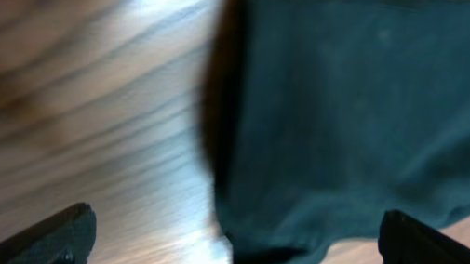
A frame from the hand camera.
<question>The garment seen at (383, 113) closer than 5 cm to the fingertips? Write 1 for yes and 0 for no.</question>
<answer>0</answer>
